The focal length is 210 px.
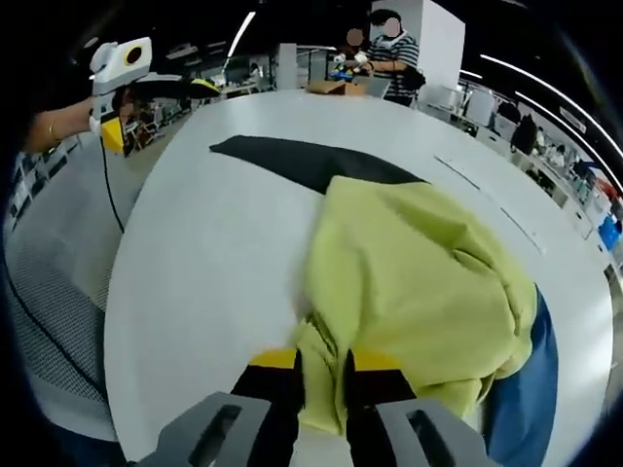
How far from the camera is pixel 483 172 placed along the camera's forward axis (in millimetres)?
340

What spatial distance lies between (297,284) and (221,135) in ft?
1.553

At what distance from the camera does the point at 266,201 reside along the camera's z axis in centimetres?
21.1

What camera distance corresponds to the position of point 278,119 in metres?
0.488

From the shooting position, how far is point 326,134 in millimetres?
386

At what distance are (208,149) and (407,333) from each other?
1.514 ft

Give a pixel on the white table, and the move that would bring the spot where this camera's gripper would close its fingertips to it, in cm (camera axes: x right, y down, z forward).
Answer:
[195,272], offset (-11.8, -3.7, 2.5)

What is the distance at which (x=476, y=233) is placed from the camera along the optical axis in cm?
15.2

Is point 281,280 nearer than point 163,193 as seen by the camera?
Yes

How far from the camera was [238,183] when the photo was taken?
0.244 m

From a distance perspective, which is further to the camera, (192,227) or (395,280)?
(192,227)

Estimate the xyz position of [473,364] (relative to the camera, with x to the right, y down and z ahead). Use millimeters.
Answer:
(98, 72, 89)

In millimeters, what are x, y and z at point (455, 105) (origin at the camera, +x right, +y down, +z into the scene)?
(1573, -1703, 1559)

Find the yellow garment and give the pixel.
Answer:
[419, 292]

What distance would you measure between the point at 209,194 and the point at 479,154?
70.6 cm

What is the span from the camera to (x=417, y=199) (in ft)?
0.637

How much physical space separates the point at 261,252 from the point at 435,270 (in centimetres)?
14.1

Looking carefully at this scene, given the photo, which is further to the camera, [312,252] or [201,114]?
[201,114]

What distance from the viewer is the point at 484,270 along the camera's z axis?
134 millimetres
